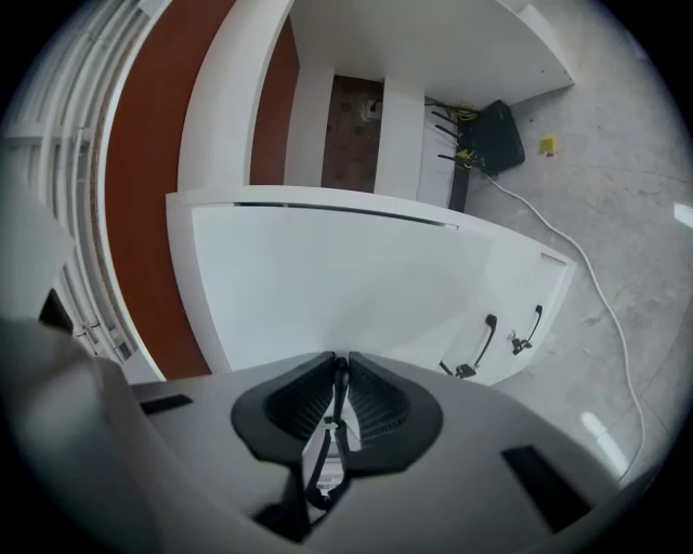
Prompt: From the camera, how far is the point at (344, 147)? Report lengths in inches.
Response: 20.2

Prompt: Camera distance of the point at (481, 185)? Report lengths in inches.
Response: 19.0

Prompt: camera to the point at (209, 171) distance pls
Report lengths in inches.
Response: 3.8

